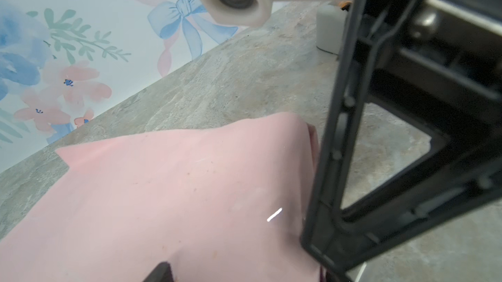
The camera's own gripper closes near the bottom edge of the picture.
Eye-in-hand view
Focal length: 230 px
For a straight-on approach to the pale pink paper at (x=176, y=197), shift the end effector 0.04m to the left and 0.01m up.
